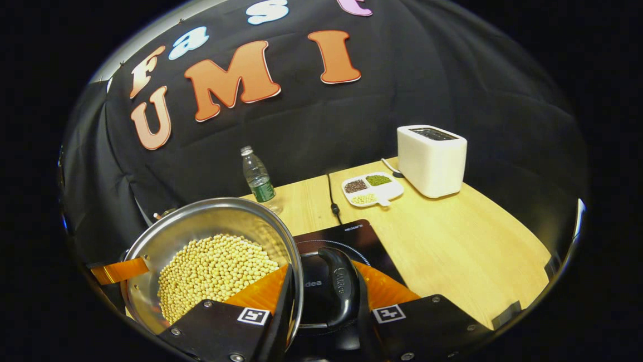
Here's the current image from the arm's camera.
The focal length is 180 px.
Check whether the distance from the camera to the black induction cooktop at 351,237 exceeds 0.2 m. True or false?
true

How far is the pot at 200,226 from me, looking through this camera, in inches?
8.5 in.

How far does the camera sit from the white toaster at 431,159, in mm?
Around 316 mm.

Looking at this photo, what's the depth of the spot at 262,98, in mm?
Approximately 561 mm.

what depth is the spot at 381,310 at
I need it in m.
Around 0.062 m.

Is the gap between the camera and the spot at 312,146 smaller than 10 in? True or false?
false

